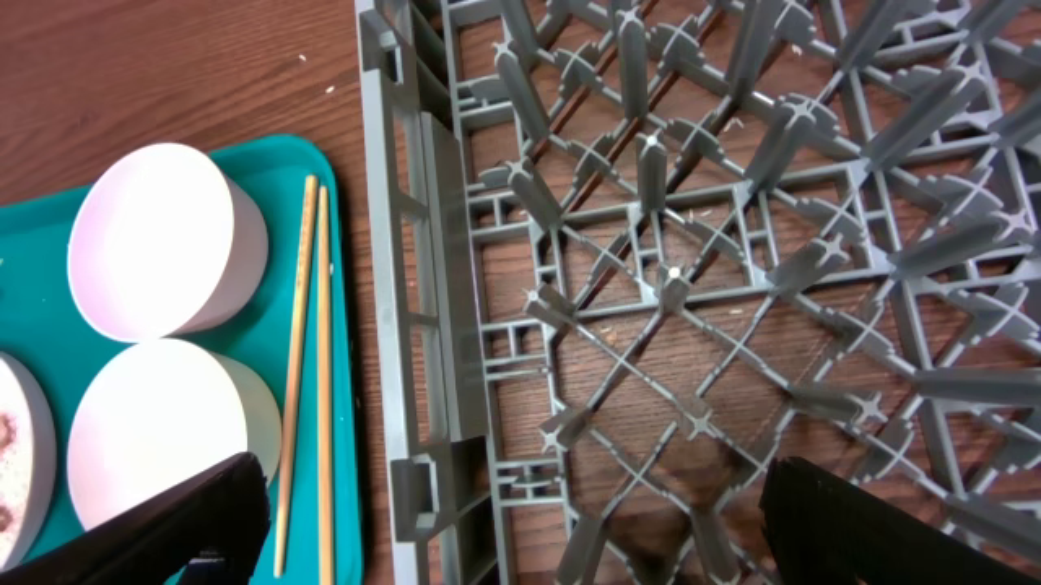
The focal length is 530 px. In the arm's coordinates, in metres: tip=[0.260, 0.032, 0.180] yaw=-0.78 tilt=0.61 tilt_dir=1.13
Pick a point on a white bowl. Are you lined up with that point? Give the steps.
White bowl: pixel (168, 242)
Where the gripper would land if it went straight down: (596, 408)
Error right in the picture ≈ -0.274 m
Error up in the picture ≈ 0.098 m
Picture right, in the arm's axes = (cos(yaw), sin(yaw)) = (cos(-0.78), sin(-0.78)) = (0.711, -0.703)
Picture up, in the arm's axes = (-sin(yaw), cos(yaw)) = (0.703, 0.711)
Move = error right × picture right + error up × picture up = -0.274 × (0.711, -0.703) + 0.098 × (0.703, 0.711) = (-0.126, 0.262) m
Target = tip + move = (0.260, 0.032) + (-0.126, 0.262) = (0.134, 0.294) m
Distance to move = √((-0.126)² + 0.262²) = 0.291 m
Lined up (within 0.02 m)? 0.291 ≥ 0.02, so no
